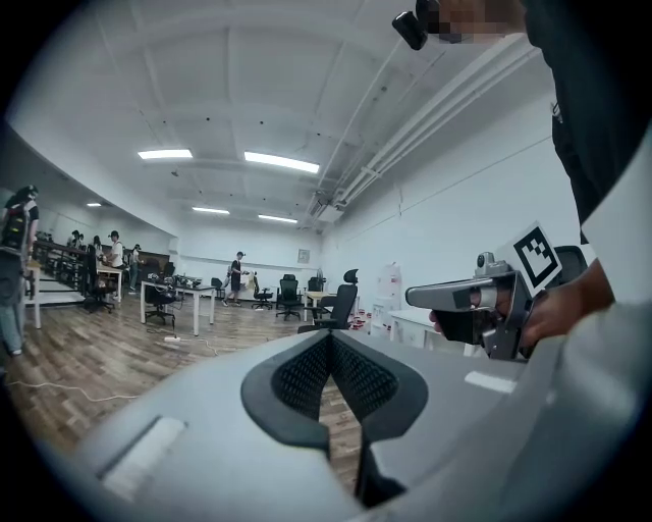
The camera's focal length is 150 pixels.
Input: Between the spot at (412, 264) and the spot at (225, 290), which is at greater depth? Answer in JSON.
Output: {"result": "spot at (225, 290)"}
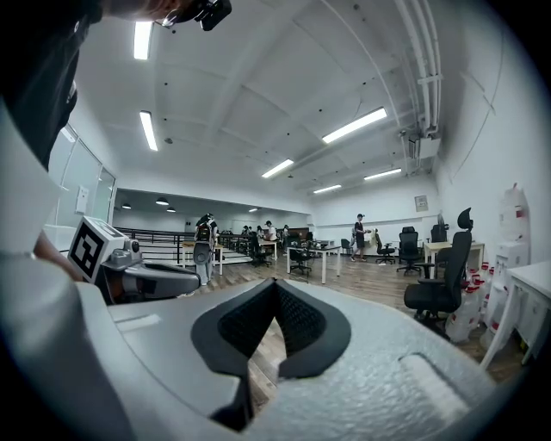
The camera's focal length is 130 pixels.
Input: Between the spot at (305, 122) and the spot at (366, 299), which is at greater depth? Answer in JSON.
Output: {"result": "spot at (305, 122)"}
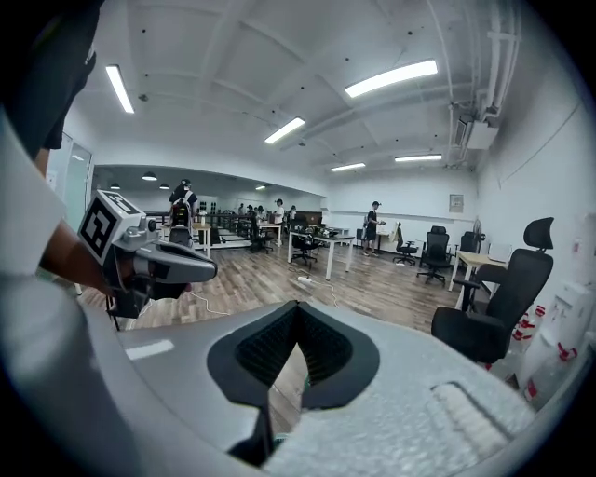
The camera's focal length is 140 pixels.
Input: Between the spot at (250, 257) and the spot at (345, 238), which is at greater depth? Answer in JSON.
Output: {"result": "spot at (250, 257)"}
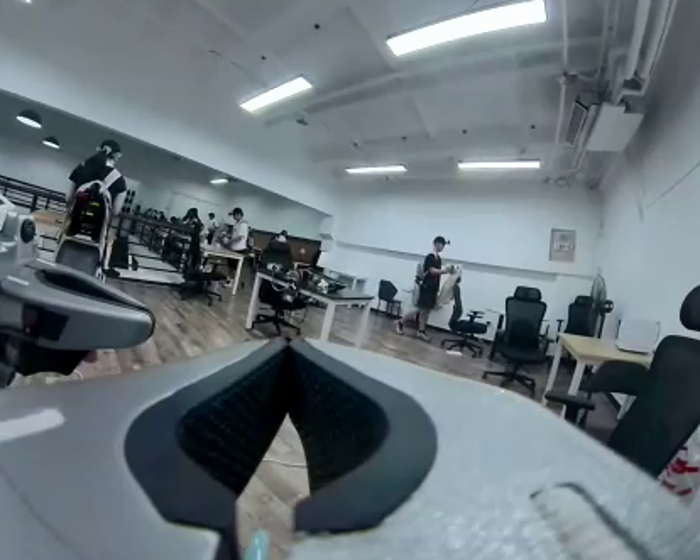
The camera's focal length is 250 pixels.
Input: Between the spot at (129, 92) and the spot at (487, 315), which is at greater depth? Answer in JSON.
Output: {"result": "spot at (487, 315)"}
